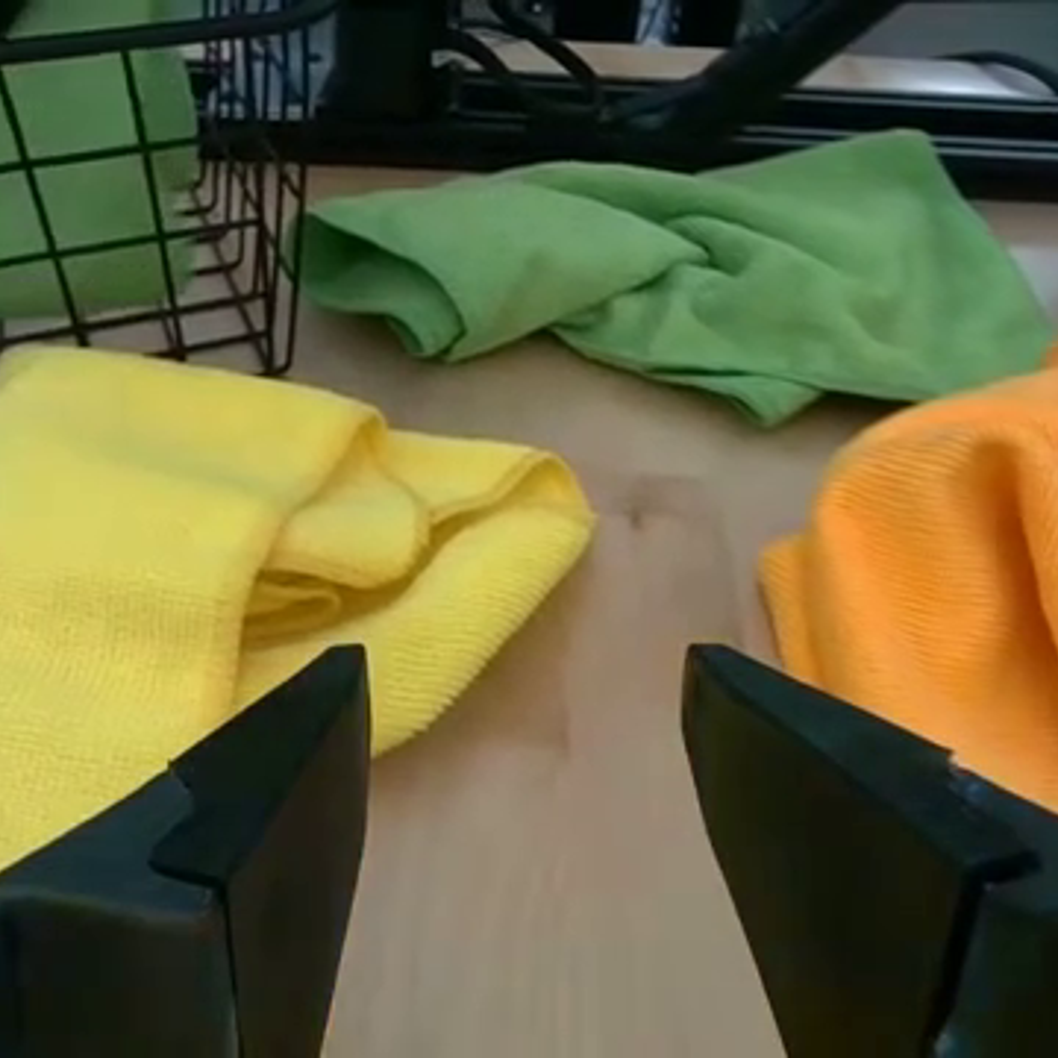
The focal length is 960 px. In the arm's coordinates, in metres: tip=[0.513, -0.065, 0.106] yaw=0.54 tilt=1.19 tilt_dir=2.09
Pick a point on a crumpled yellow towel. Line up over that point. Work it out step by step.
Crumpled yellow towel: at (166, 559)
Where the gripper would land: below the picture
Gap right in the picture ≈ -0.068 m
Gap up in the picture ≈ 0.085 m
Picture right, in the arm's axes = (cos(yaw), sin(yaw)) = (cos(0.54), sin(0.54)) = (0.858, 0.514)
Picture up, in the arm's axes = (-sin(yaw), cos(yaw)) = (-0.514, 0.858)
Move = gap right × picture right + gap up × picture up = -0.068 × (0.858, 0.514) + 0.085 × (-0.514, 0.858) = (-0.102, 0.038) m
Target = tip + move = (0.513, -0.065) + (-0.102, 0.038) = (0.411, -0.027) m
Length of the move = √((-0.102)² + 0.038²) = 0.109 m
Lined up already (within 0.02 m)? 0.109 ≥ 0.02, so no
